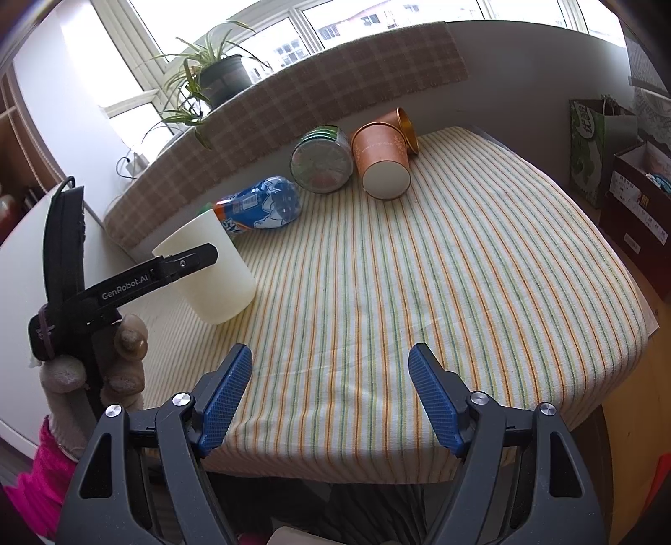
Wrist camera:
the spot at 217,121 z distance from camera (millimetres)	373
straight-line distance the spot at 217,121 to the spot at 417,96 (millimetres)	356
nearer to lens (the spot at 250,251 / the spot at 148,96)	spot at 250,251
lens-to-spot at 417,96 distance (millimetres)	345
camera-to-spot at 221,164 distance (millimetres)	437
